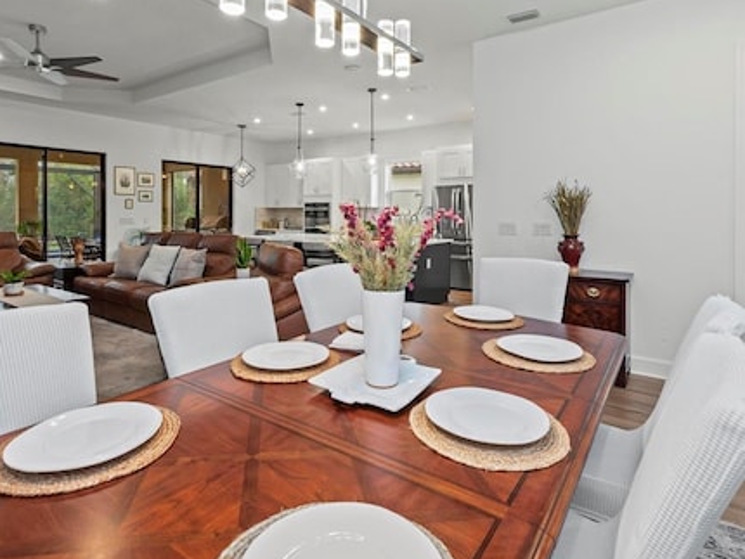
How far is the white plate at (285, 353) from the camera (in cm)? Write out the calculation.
Edge pixels: (241, 360), (329, 351)
Real size ≈ 29.4 cm
Size in pixels = √((329 − 241)² + (360 − 351)²) = 88 px
Focal length ≈ 450 px
Depth = focal length × real size / size in pixels = 450 × 29.4 / 88 = 150.3 cm
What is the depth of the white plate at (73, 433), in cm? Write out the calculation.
Edge pixels: (2, 456), (163, 420)
Real size ≈ 35.1 cm
Size in pixels = √((163 − 2)² + (456 − 420)²) = 165 px
Depth = focal length × real size / size in pixels = 450 × 35.1 / 165 = 95.7 cm
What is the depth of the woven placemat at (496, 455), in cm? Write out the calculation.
Edge pixels: (410, 429), (571, 447)
Real size ≈ 34.3 cm
Size in pixels = √((571 − 410)² + (447 − 429)²) = 162 px
Depth = focal length × real size / size in pixels = 450 × 34.3 / 162 = 95.3 cm
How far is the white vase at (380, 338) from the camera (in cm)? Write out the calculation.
Edge pixels: (382, 291), (382, 388)
Real size ≈ 26.7 cm
Size in pixels = 388 − 291 = 97 px
Depth = focal length × real size / size in pixels = 450 × 26.7 / 97 = 123.9 cm
